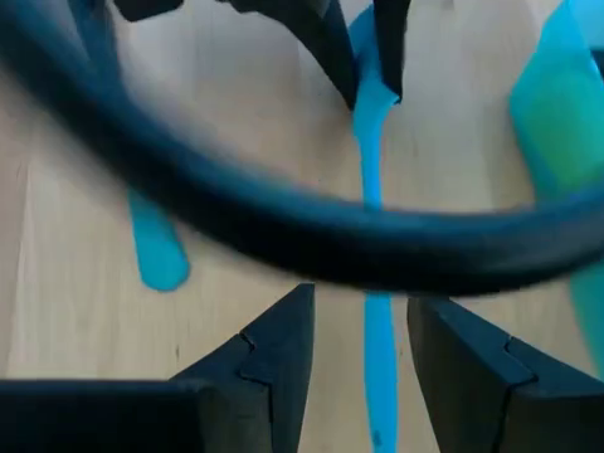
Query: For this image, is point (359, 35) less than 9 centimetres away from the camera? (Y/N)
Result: N
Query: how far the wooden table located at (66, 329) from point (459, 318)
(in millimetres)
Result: 181
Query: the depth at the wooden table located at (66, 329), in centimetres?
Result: 19.1
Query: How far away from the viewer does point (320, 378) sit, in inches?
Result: 7.3
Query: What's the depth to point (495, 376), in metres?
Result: 0.060
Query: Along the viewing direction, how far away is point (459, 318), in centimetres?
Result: 8.1
